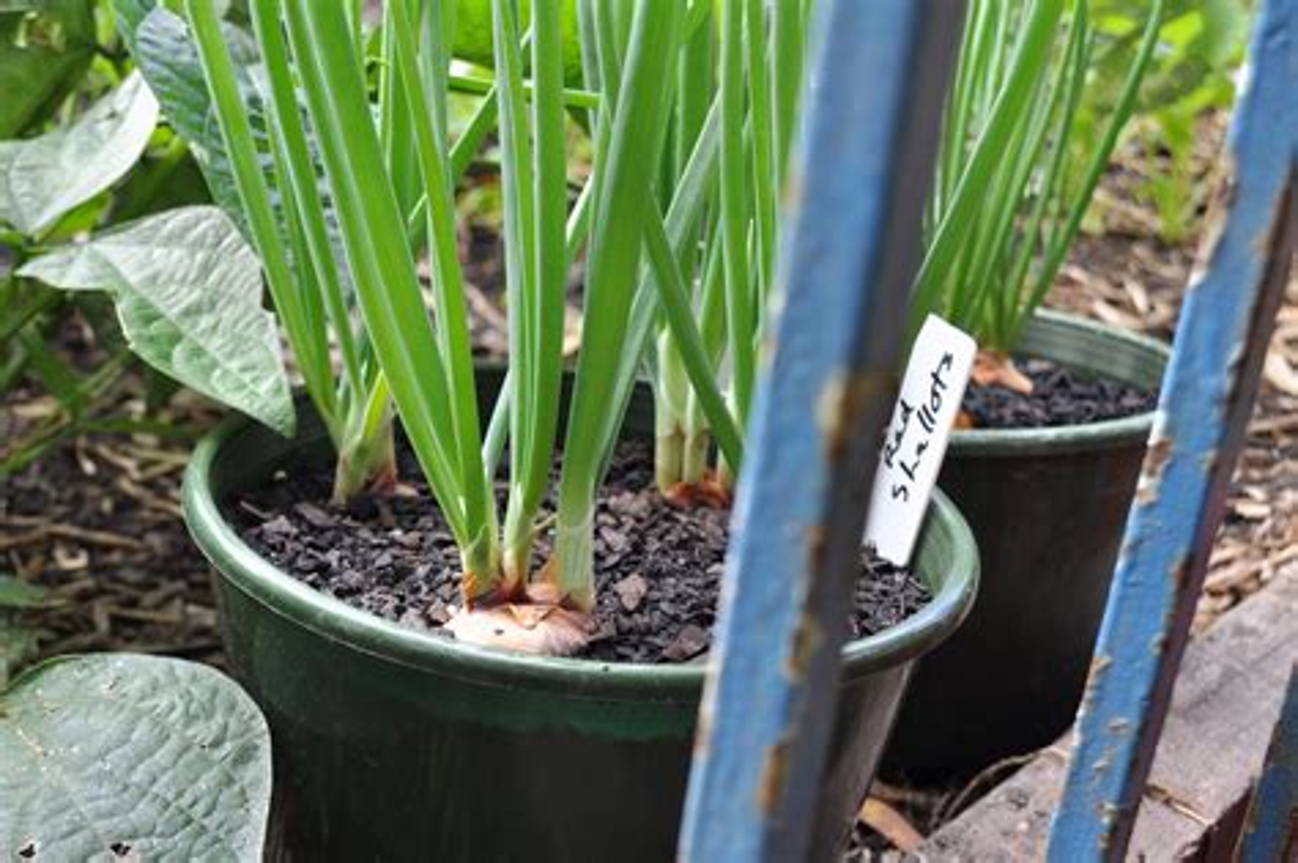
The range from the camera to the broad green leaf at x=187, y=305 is 90.6cm.
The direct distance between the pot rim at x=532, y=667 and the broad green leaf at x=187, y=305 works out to 19.2cm.
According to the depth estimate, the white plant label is 92.3cm from the camera.
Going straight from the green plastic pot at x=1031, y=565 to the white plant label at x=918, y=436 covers 21.4cm.
